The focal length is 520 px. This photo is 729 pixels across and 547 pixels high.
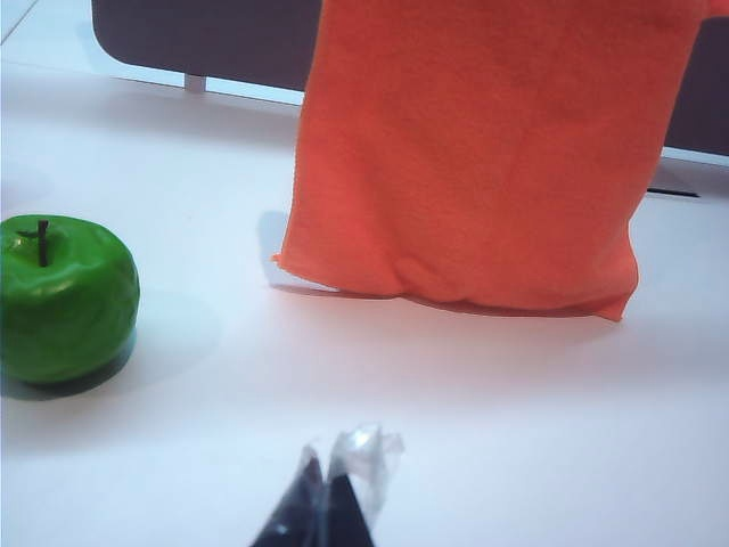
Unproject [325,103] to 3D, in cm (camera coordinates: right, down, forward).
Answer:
(-2.8, -9.8, 29.5)

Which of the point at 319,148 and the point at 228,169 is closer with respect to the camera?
the point at 319,148

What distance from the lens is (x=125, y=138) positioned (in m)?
0.48

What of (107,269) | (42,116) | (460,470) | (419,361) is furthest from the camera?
(42,116)

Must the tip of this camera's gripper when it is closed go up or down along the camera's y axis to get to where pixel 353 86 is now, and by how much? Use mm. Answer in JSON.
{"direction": "up", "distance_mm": 145}

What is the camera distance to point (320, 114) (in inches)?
11.71

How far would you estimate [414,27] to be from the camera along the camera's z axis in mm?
285

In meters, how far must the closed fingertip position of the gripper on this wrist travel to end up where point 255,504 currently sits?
0.17

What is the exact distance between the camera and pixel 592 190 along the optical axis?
1.151ft

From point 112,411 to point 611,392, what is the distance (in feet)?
1.03

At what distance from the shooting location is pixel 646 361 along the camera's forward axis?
0.40 metres

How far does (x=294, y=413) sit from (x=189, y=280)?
125 mm

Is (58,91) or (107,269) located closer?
(107,269)

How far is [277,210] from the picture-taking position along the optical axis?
1.460ft

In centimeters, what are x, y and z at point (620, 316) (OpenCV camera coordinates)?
(20.4, 3.4, 43.1)

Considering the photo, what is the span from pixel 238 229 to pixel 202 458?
0.20m

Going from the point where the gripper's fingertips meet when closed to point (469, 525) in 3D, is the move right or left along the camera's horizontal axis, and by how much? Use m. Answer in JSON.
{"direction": "right", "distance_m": 0.057}

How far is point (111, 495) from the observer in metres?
0.23

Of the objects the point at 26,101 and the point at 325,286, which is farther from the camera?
the point at 26,101

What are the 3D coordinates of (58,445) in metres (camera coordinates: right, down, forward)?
(-0.146, 0.079, 0.240)

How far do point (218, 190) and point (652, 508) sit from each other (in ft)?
1.27

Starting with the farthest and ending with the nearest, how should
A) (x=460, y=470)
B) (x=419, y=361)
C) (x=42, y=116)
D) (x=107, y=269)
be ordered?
(x=42, y=116) > (x=419, y=361) > (x=460, y=470) > (x=107, y=269)

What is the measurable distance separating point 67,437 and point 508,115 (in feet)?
0.97

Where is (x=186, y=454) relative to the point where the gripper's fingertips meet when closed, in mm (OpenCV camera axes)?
(-82, 49, 157)

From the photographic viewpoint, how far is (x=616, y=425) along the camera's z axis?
34.0 centimetres

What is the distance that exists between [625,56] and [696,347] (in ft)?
0.83

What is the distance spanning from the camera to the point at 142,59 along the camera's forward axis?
0.56 metres
